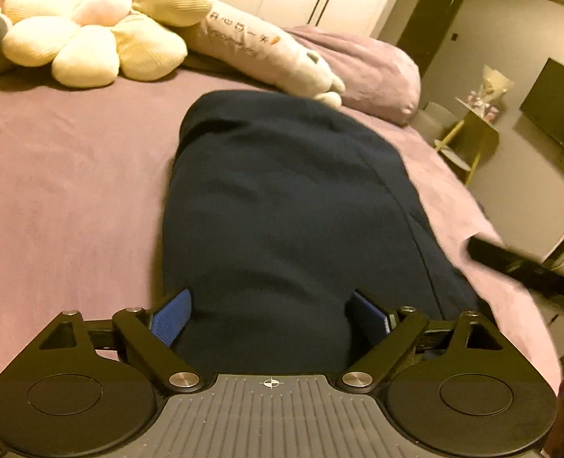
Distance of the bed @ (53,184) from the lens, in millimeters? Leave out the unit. 247
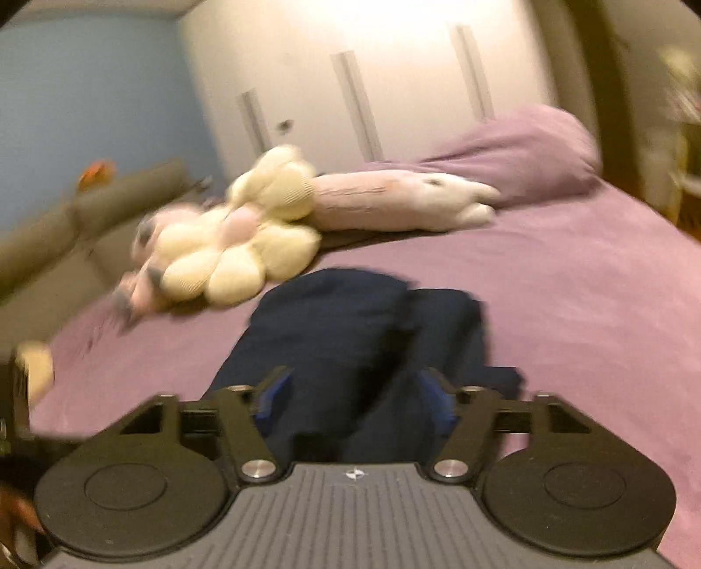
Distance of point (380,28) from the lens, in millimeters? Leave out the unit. 1600
